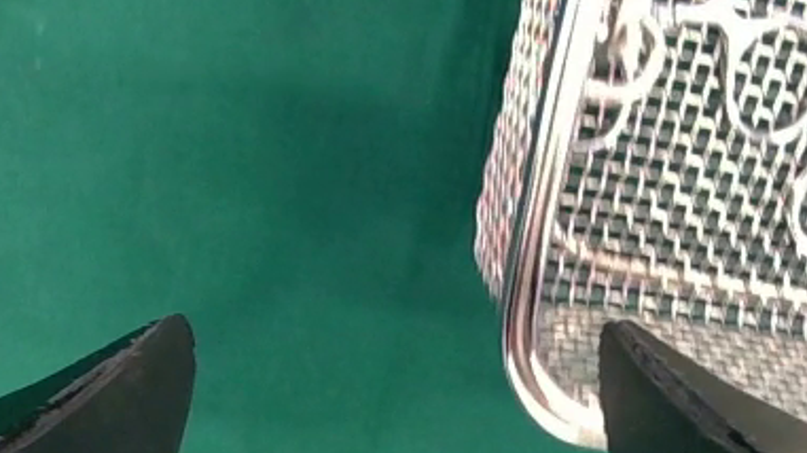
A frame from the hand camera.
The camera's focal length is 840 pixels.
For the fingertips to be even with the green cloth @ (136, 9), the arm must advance 0.084 m.
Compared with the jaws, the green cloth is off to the left.
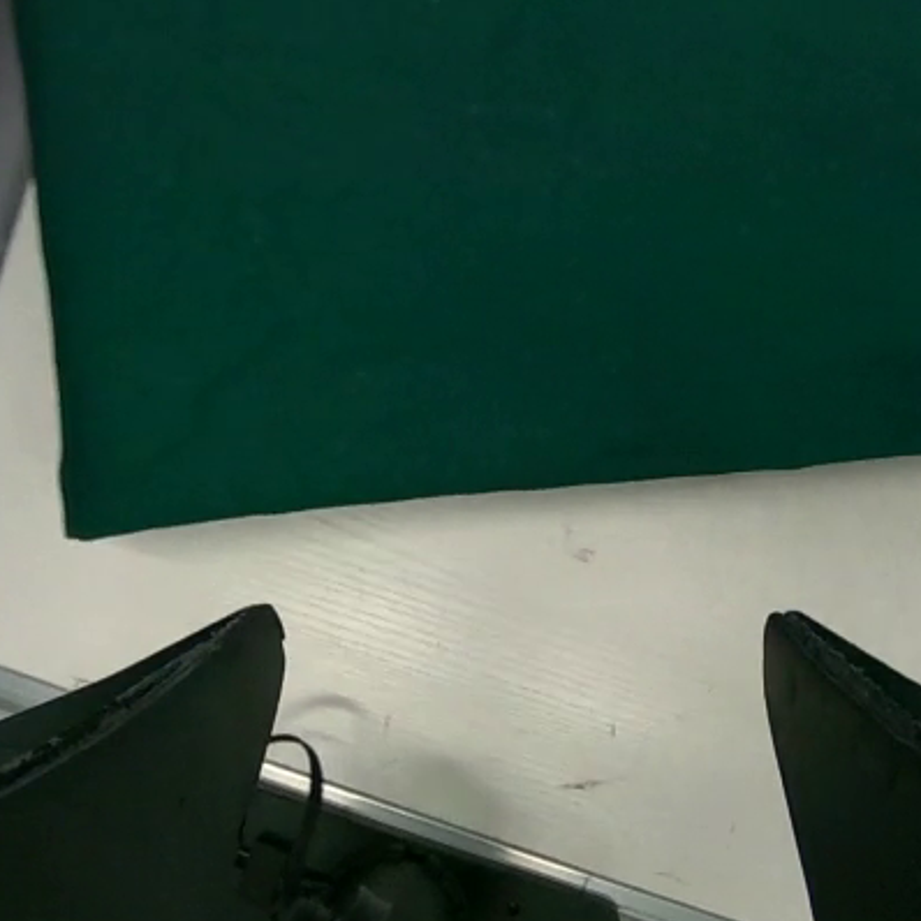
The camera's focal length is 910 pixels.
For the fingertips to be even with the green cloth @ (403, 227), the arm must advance 0.208 m.
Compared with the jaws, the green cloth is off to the left.
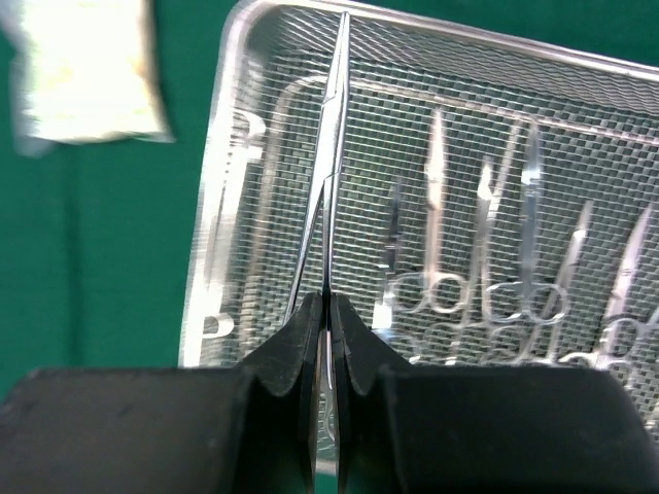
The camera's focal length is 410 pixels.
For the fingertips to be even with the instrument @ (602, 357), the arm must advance 0.039 m.
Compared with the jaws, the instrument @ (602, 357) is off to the right.
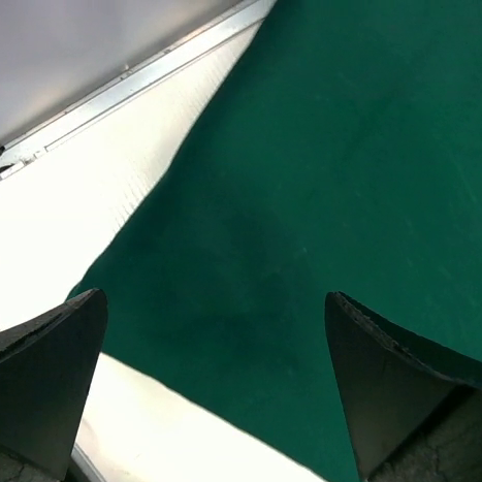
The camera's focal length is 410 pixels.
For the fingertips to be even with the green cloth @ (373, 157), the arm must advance 0.096 m.
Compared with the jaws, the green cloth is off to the right.
